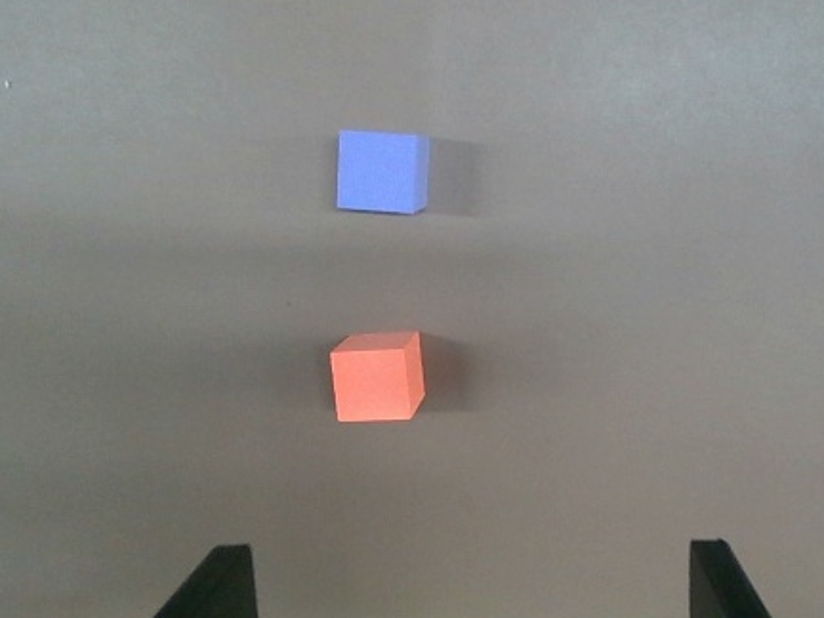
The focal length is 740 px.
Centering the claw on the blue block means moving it 0.092 m to the left and 0.103 m up.
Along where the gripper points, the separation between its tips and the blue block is 0.424 m.
